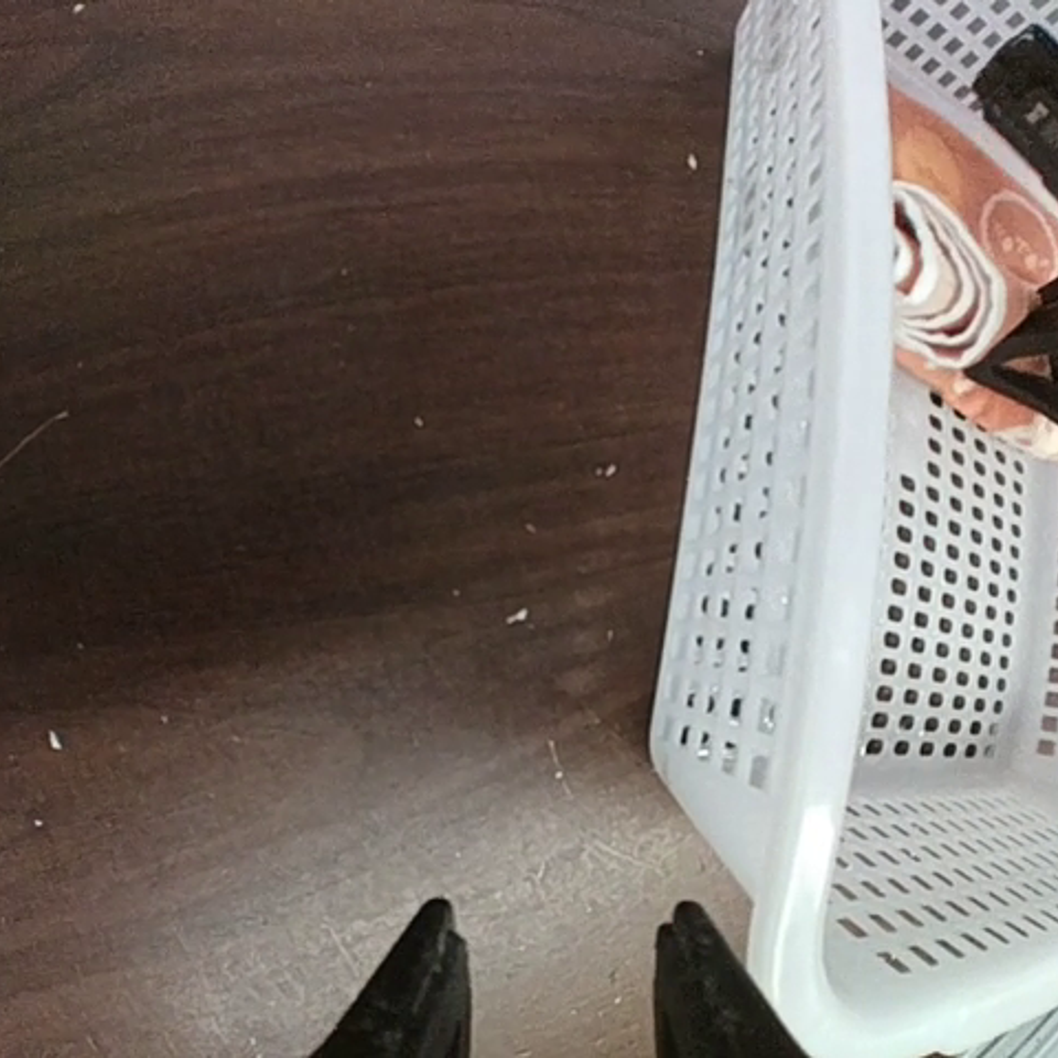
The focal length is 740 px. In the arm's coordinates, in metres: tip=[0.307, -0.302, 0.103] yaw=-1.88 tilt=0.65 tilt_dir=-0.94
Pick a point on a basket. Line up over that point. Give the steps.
Basket: at (944, 710)
Spot straight below the gripper: (407, 789)
Offset right in the picture ~ 0.199 m
Offset up in the picture ~ 0.007 m
Picture right, in the arm's axes = (cos(yaw), sin(yaw)) = (cos(-1.88), sin(-1.88)) = (-0.304, -0.953)
Picture up, in the arm's axes = (-sin(yaw), cos(yaw)) = (0.953, -0.304)
Move = offset right * picture right + offset up * picture up = 0.199 * (-0.304, -0.953) + 0.007 * (0.953, -0.304) = (-0.054, -0.192) m
Target = tip + move = (0.307, -0.302) + (-0.054, -0.192) = (0.253, -0.494) m
Length of the move = sqrt((-0.054)**2 + (-0.192)**2) = 0.199 m
Already lined up (within 0.02 m)? 0.199 >= 0.02, so no
